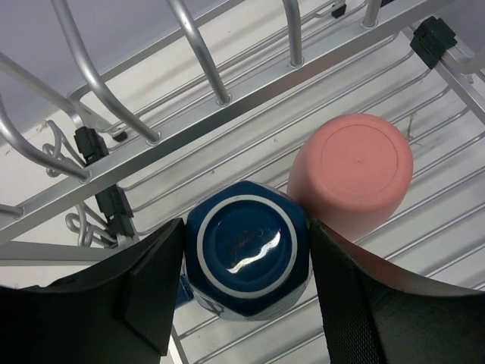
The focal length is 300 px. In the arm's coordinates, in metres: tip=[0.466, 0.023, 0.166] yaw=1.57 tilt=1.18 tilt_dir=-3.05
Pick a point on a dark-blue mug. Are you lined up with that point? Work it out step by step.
Dark-blue mug: pixel (246, 250)
Where the gripper would land if lowered straight down: (245, 222)
Gap right in the image ≈ 0.004 m
Gap up in the image ≈ -0.015 m
Image right, in the arm's axes = (cos(yaw), sin(yaw)) = (cos(1.57), sin(1.57)) = (0.001, 1.000)
Image up, in the arm's axes = (-sin(yaw), cos(yaw)) = (-1.000, 0.001)
Move = gap right · image right + gap up · image up = 0.004 · (0.001, 1.000) + (-0.015) · (-1.000, 0.001) = (0.015, 0.004) m
Goal = tip + move = (0.466, 0.023) + (0.015, 0.004) = (0.481, 0.027) m
Length of the move = √(0.015² + 0.004²) = 0.016 m
Lined up (within 0.02 m)? 0.016 < 0.02, so yes
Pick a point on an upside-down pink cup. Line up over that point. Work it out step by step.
Upside-down pink cup: pixel (356, 170)
Where the gripper would land if lowered straight down: (245, 222)
Gap right in the image ≈ 0.055 m
Gap up in the image ≈ 0.024 m
Image right, in the arm's axes = (cos(yaw), sin(yaw)) = (cos(1.57), sin(1.57)) = (0.001, 1.000)
Image up, in the arm's axes = (-sin(yaw), cos(yaw)) = (-1.000, 0.001)
Move = gap right · image right + gap up · image up = 0.055 · (0.001, 1.000) + 0.024 · (-1.000, 0.001) = (-0.024, 0.055) m
Goal = tip + move = (0.466, 0.023) + (-0.024, 0.055) = (0.442, 0.078) m
Length of the move = √((-0.024)² + 0.055²) = 0.060 m
Already lined up (within 0.02 m)? 0.060 ≥ 0.02, so no
